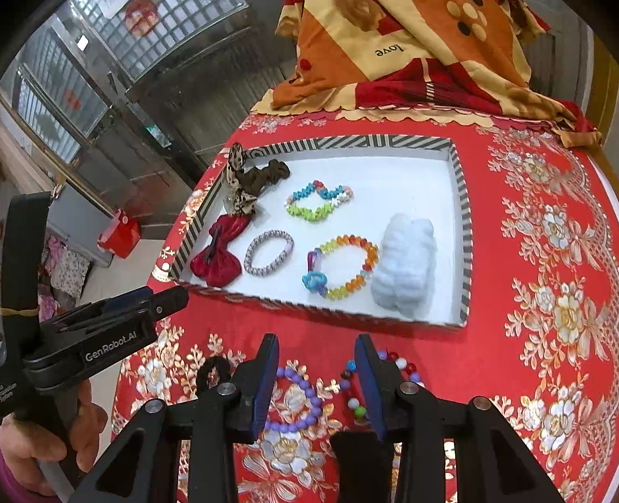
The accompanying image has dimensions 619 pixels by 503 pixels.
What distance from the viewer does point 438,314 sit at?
191mm

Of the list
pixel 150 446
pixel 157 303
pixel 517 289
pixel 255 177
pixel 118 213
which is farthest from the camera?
pixel 118 213

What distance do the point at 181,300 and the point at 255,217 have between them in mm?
174

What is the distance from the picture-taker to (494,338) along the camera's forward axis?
16.5 centimetres

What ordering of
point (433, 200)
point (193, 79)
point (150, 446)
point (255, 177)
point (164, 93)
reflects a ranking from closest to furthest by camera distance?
point (150, 446)
point (433, 200)
point (255, 177)
point (193, 79)
point (164, 93)

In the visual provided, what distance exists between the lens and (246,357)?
23.0cm

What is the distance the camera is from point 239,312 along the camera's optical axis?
0.857 feet

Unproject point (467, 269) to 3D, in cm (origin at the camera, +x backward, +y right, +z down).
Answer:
(-17.4, 13.0, 1.1)

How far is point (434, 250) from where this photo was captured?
0.222 meters

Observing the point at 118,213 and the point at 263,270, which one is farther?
the point at 118,213

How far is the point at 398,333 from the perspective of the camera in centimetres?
19.9

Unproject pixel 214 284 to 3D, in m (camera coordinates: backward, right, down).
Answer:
(-0.276, -0.112, 0.037)

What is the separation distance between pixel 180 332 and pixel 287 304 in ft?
0.558

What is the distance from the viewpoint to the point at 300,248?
0.899 feet

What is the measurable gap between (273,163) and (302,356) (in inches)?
10.30

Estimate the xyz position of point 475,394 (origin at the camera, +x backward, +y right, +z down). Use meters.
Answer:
(-0.147, 0.140, 0.115)

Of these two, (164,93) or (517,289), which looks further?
(164,93)

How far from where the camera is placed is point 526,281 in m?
0.176

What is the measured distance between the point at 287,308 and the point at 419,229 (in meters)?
0.140

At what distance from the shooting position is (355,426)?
0.168 meters

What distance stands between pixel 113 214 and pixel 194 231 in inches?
101.00

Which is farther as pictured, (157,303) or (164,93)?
(164,93)

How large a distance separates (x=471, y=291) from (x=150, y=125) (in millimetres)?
1314
